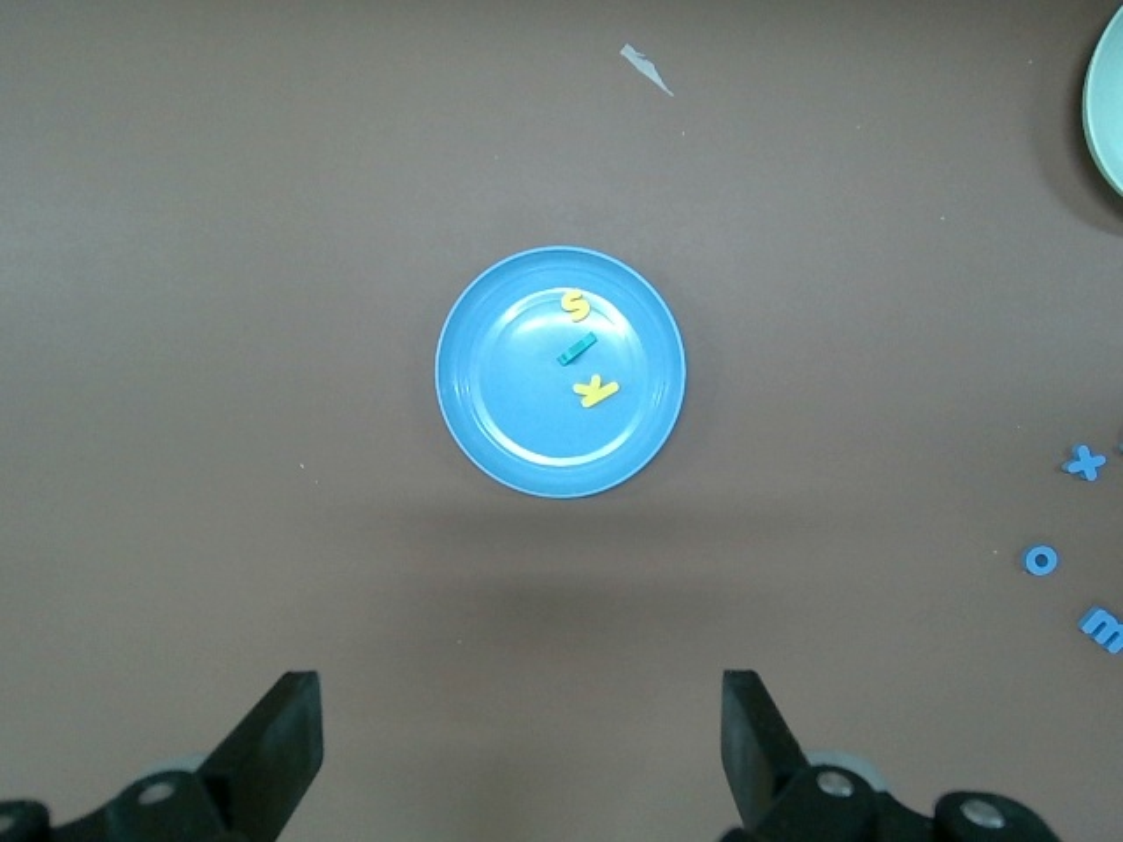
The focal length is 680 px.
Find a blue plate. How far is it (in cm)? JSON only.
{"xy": [516, 416], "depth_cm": 55.7}
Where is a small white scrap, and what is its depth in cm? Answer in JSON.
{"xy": [641, 62], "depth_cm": 53.4}
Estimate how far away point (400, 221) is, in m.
0.55
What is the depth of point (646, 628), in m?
0.58
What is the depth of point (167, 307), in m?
0.57
